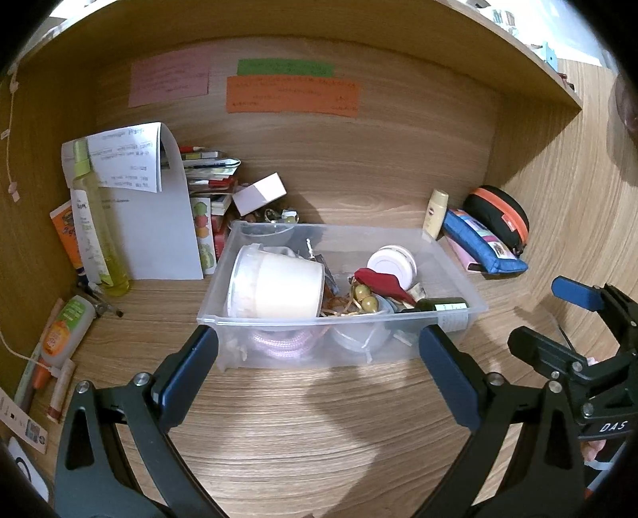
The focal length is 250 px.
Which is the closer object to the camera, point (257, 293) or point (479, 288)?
point (257, 293)

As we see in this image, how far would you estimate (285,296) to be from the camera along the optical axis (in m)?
0.171

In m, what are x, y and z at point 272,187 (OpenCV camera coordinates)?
(-0.062, -0.095, 0.320)

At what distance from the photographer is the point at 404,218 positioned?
46.5 cm

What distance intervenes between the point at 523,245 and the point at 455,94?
306 millimetres

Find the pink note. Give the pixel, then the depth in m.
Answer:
(169, 79), 0.251 m

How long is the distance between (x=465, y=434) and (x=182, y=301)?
1.132ft

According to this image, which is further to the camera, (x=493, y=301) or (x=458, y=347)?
(x=493, y=301)

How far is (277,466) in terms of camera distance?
13.2cm

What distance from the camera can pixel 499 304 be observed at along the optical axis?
0.991 feet

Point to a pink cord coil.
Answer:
[279,339]

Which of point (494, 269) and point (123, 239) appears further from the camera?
point (494, 269)

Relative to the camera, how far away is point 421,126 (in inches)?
14.43

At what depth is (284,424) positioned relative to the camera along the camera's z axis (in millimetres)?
165

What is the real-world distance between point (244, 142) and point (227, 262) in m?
0.218

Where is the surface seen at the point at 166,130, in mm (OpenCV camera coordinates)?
(-144, -120, 176)

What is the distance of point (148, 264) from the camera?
0.284 m

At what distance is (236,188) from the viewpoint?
0.330 metres

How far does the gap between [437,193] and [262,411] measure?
42.9cm
